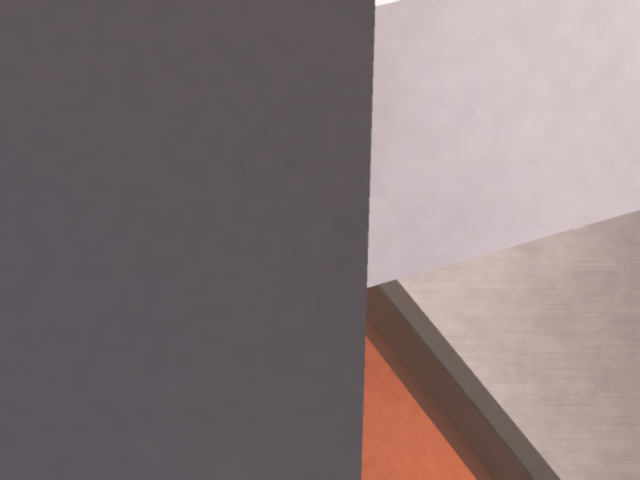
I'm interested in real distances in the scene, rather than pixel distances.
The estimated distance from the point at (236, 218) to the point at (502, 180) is 0.123 m.
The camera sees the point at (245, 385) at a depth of 0.703 m.
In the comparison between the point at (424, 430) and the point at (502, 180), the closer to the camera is the point at (502, 180).
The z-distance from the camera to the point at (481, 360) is 1.237 m.
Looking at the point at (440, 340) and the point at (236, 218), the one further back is the point at (440, 340).
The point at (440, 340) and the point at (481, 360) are 0.243 m apart.
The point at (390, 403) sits 1.036 m from the camera.
